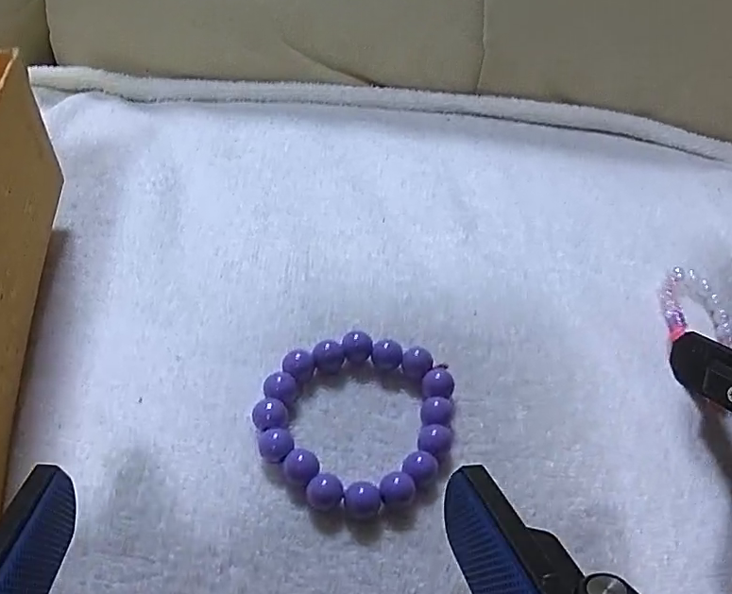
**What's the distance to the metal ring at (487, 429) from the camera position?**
metal ring not visible

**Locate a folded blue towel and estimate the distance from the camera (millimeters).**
no folded blue towel visible

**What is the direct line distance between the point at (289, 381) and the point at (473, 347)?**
roughly 62 mm

